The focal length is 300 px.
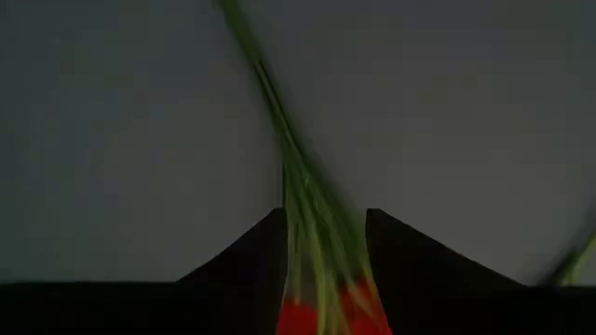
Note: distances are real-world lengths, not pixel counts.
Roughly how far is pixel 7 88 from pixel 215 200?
120 millimetres

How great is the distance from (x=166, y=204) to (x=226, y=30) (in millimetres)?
113

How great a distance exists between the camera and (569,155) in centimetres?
19.3

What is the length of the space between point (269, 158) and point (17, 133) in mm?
139

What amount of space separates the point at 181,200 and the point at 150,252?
0.05 metres

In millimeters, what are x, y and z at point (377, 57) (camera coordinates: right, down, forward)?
(40, -58, 157)

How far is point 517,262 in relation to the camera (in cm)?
23.8

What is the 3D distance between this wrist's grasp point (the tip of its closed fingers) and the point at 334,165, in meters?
0.08

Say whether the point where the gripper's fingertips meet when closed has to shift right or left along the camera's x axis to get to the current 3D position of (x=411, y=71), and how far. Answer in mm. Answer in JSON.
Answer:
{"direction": "right", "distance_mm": 49}

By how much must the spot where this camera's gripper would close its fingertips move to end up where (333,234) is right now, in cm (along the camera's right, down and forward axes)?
(1.2, 2.6, 9.5)

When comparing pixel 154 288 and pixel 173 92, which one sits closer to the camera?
pixel 154 288

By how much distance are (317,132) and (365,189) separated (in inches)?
2.03

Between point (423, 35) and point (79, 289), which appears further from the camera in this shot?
point (423, 35)

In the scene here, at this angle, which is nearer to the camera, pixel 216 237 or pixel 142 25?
pixel 142 25

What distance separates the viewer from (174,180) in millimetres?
184

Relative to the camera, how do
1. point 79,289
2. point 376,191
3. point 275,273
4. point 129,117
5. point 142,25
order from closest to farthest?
point 79,289 < point 275,273 < point 142,25 < point 129,117 < point 376,191

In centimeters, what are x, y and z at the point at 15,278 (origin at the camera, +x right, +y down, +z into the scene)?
(-20.5, 7.9, 21.4)

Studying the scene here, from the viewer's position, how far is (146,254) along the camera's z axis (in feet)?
0.69

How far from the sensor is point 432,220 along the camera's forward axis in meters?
0.21

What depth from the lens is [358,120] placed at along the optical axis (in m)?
0.17

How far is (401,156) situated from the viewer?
7.33 inches

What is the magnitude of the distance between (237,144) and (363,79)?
8.0cm

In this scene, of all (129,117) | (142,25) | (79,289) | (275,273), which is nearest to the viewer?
(79,289)

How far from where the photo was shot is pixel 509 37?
156 millimetres

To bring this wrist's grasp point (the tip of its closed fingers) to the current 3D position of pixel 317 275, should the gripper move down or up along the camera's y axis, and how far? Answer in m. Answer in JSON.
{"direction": "down", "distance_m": 0.057}

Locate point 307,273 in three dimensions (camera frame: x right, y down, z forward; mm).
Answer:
(5, 74, 213)

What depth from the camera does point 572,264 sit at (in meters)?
0.24
